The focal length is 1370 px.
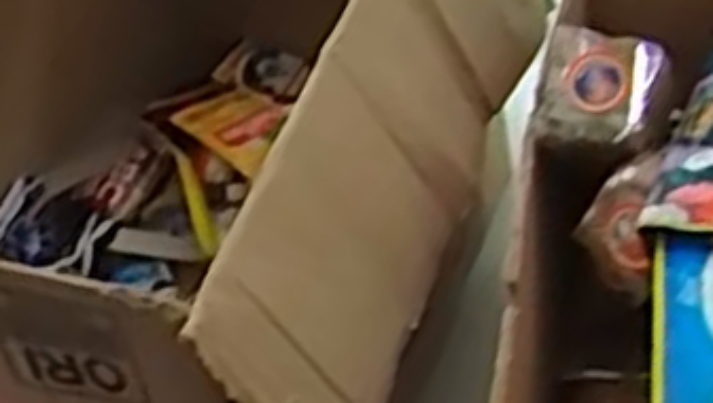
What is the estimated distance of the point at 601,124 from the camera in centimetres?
75.8

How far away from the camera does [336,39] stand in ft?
2.56

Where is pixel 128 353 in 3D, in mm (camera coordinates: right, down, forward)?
(-115, 77, 718)

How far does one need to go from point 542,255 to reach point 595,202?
0.08 metres

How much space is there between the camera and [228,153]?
3.469 feet

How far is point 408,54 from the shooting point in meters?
0.87

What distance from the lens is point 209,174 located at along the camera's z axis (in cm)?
106.7

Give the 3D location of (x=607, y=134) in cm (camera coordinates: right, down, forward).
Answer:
(14.0, -3.7, 76.0)

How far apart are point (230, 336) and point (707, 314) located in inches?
9.11

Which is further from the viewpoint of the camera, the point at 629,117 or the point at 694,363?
the point at 629,117

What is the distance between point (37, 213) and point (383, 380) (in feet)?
1.42

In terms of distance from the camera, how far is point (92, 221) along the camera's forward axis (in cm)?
109.0

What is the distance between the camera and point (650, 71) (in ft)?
2.51

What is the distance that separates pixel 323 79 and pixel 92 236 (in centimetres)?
37.1

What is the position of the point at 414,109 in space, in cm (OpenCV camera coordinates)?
(3.7, -5.8, 86.3)

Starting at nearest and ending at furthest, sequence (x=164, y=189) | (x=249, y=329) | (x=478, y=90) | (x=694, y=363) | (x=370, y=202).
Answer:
(x=694, y=363)
(x=249, y=329)
(x=370, y=202)
(x=478, y=90)
(x=164, y=189)

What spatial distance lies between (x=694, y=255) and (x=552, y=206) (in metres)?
0.15

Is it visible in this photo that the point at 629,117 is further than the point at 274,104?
No

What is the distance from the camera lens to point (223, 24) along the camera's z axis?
1170 mm

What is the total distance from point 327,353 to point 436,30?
0.832ft

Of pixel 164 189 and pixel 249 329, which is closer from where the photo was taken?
pixel 249 329

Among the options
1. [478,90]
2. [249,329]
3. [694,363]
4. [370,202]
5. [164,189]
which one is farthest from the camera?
[164,189]

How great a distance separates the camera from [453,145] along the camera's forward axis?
88.3cm
